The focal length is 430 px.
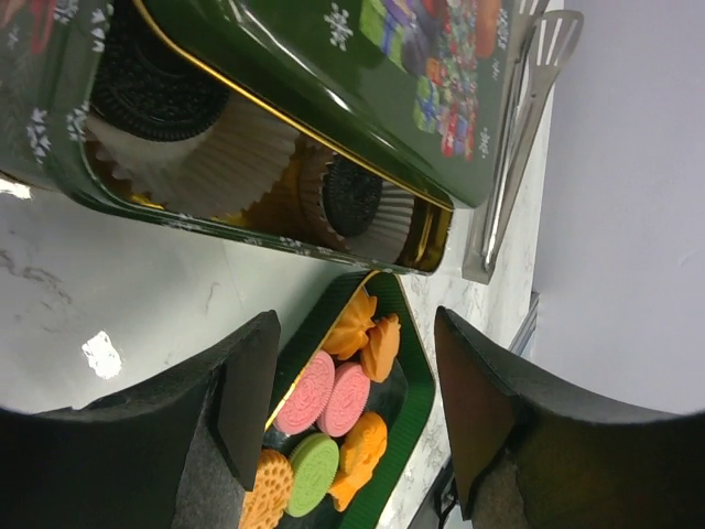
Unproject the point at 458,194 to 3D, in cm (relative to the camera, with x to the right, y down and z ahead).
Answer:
(4.2, -3.0, 18.1)

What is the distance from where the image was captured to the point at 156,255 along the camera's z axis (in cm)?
14.9

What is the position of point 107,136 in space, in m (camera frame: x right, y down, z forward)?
(-0.071, -0.037, 0.121)

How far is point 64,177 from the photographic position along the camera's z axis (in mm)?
76

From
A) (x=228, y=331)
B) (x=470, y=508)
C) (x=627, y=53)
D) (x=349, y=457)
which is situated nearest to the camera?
(x=470, y=508)

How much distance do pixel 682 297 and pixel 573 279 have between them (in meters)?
0.146

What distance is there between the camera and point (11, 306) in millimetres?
117

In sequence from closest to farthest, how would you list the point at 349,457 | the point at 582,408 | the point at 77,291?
the point at 582,408, the point at 77,291, the point at 349,457

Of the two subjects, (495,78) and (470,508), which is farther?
(495,78)

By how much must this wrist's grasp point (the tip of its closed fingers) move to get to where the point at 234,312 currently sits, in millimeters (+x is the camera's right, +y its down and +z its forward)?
(-51, 1, 35)

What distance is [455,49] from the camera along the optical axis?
0.504 feet

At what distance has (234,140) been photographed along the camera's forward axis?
0.147 meters

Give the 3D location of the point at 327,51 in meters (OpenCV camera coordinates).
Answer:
(-0.007, -0.051, 0.102)

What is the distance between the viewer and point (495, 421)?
8.1 cm

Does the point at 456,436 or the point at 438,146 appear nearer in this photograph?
the point at 456,436

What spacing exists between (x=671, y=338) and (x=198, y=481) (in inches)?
30.57

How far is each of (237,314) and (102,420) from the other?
0.134 m

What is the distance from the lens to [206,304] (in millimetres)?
171

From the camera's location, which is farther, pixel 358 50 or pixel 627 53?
pixel 627 53

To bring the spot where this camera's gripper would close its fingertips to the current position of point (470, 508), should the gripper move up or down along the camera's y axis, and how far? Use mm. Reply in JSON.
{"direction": "down", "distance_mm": 38}

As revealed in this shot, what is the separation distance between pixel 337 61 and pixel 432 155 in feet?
0.195

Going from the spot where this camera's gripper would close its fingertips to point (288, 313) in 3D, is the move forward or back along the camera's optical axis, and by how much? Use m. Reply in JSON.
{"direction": "forward", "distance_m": 0.063}

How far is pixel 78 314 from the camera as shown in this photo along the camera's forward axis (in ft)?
0.433

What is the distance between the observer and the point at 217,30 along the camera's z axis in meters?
0.086

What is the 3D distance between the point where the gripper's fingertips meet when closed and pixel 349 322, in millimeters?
84

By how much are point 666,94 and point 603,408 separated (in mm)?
604

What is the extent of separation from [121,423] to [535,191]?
60.0 centimetres
